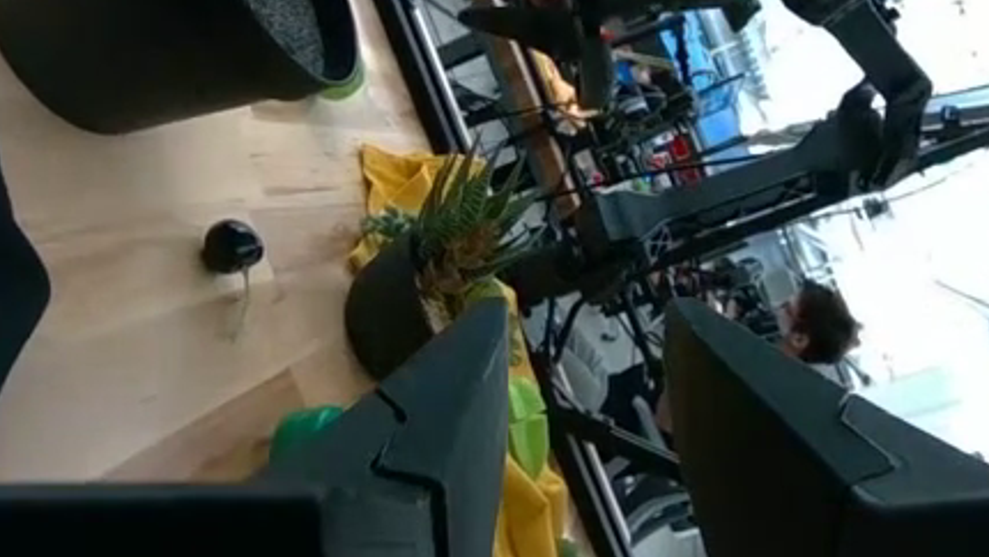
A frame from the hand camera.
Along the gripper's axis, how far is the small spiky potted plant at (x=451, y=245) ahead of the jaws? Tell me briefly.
Something like 0.290 m.

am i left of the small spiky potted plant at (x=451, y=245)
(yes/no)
No.

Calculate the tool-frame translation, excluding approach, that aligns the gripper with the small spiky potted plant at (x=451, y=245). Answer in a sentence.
Shift 0.056 m to the left and 0.108 m down.

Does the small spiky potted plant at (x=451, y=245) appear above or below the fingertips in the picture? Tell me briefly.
In the picture, the small spiky potted plant at (x=451, y=245) is above the fingertips.

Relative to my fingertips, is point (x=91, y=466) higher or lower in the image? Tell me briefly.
Point (x=91, y=466) is lower in the image.

